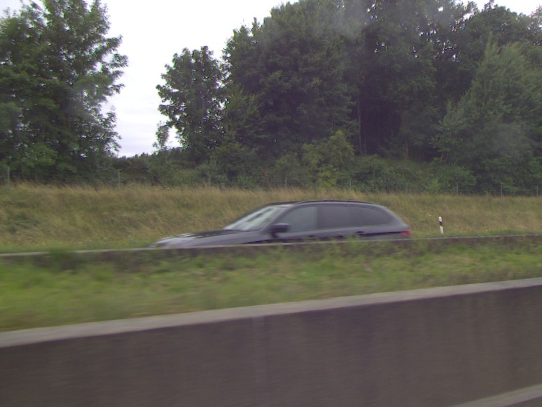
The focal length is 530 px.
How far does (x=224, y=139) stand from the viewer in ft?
141

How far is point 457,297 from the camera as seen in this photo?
10.4ft

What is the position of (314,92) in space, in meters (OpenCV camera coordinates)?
(4.18, -10.17, 50.40)

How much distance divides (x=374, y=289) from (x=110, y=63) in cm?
3989

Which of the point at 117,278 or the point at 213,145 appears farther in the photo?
the point at 213,145

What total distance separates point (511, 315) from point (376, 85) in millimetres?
65280

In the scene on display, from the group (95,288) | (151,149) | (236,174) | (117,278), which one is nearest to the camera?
(95,288)

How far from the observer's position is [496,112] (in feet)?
176

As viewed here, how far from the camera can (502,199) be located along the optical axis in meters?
40.8

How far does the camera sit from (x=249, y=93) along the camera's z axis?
47469 mm

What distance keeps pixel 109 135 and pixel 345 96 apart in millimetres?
23336

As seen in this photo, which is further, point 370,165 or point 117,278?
point 370,165

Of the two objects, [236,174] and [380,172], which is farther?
[380,172]

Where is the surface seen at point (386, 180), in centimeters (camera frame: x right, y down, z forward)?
(1080, -210, 4889)

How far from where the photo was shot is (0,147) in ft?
42.8

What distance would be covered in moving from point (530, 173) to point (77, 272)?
6025cm

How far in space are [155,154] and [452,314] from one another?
3781 cm

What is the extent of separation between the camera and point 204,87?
157ft

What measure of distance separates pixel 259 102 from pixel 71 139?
60.3ft

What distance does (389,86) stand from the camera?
59.2 meters

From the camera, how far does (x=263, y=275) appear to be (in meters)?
4.29

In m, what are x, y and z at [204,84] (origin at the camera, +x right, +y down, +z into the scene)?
(-5.84, -10.23, 47.63)

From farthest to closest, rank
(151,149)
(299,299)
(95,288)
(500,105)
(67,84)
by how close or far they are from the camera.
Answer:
1. (500,105)
2. (151,149)
3. (67,84)
4. (95,288)
5. (299,299)
